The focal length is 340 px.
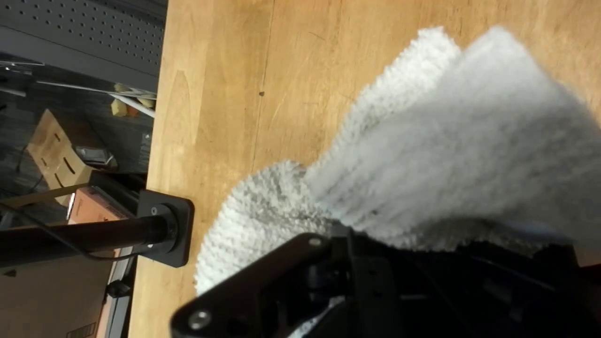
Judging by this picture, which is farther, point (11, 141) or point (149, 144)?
point (11, 141)

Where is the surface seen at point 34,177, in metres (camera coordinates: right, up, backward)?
(-1.798, -0.044, -2.314)

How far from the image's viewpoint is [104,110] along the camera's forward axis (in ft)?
6.482

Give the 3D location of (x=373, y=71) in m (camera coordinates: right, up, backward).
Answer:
(0.062, 0.087, -0.299)

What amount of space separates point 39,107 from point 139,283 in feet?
8.229

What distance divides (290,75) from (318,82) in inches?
1.25

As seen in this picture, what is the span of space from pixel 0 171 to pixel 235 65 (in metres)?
3.033

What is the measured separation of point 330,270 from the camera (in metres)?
0.112

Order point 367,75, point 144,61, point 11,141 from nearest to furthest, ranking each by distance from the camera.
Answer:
point 367,75 < point 144,61 < point 11,141

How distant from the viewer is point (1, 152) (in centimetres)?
252.2

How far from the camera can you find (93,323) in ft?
3.229

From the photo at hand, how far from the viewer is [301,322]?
4.36 inches

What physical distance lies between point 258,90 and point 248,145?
0.057 metres

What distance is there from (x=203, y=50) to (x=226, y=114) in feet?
0.272

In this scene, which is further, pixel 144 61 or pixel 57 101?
pixel 57 101

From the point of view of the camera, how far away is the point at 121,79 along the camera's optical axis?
101.8 centimetres

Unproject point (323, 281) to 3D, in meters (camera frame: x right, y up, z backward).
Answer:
(0.007, -0.036, -0.112)

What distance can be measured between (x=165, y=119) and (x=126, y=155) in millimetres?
1669

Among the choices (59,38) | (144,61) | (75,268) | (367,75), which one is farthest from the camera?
(144,61)

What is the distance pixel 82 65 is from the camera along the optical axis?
2.994 feet

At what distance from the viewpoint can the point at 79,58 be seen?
0.901 m

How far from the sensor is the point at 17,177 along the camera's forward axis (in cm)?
240.9

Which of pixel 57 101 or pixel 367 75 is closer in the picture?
pixel 367 75
